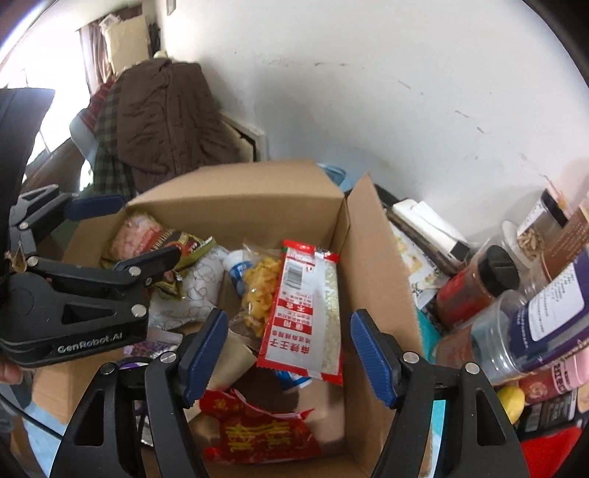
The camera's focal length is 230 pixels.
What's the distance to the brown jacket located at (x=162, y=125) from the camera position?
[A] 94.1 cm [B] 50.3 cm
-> [B] 50.3 cm
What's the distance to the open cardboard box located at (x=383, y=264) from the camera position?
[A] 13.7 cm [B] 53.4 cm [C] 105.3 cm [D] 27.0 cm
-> [A] 13.7 cm
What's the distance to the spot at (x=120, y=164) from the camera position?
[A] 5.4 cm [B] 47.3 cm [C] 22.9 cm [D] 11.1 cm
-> [B] 47.3 cm
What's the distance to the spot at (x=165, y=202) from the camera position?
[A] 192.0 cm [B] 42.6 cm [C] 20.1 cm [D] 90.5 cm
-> [C] 20.1 cm
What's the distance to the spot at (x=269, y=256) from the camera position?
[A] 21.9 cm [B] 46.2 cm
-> [A] 21.9 cm
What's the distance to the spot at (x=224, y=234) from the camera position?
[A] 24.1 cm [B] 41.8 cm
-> [A] 24.1 cm
